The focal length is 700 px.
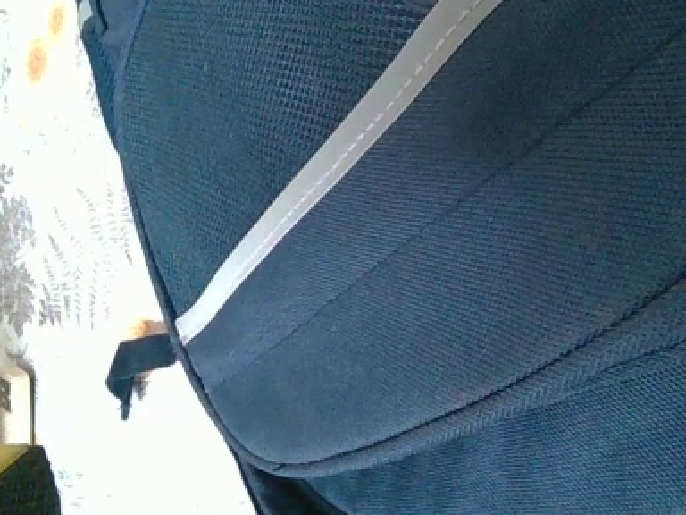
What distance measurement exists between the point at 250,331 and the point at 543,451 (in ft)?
0.292

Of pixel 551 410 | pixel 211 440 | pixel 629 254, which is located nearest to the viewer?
pixel 629 254

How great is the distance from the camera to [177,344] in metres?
0.250

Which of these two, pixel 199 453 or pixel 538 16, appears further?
pixel 199 453

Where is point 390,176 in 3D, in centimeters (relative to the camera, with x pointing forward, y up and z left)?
(13.8, 1.6, -1.0)

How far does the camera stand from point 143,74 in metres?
0.235

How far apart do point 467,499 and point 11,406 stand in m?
0.464

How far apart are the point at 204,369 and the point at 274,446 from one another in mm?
47

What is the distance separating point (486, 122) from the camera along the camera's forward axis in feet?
0.379

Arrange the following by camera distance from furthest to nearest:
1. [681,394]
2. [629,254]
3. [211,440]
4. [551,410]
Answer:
[211,440] → [551,410] → [681,394] → [629,254]

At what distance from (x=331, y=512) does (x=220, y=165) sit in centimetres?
10.9

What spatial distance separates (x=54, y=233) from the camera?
496 millimetres

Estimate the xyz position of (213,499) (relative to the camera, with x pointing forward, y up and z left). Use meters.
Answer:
(0.373, -0.125, 0.066)

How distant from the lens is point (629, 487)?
129mm

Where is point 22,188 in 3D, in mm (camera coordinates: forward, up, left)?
(531, 52, 239)

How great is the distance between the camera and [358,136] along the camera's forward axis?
0.145 meters

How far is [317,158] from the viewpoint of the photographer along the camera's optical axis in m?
0.160

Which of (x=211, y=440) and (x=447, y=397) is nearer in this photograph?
(x=447, y=397)

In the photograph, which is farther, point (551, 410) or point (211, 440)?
point (211, 440)

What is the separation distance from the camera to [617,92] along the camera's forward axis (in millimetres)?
98

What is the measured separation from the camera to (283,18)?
0.541ft

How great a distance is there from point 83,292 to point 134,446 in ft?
0.356

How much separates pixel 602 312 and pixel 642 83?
34mm
